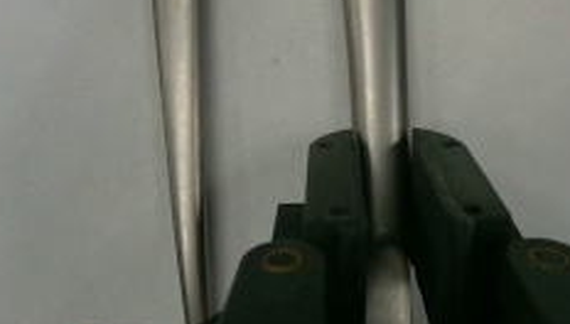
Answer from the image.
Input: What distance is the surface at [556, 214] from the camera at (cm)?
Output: 10.8cm
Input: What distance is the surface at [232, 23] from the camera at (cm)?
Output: 11.5cm
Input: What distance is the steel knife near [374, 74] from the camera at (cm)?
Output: 9.7cm
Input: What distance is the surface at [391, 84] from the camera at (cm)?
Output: 9.8cm
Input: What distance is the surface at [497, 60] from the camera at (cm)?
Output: 10.9cm
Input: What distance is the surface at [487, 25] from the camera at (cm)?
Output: 11.0cm
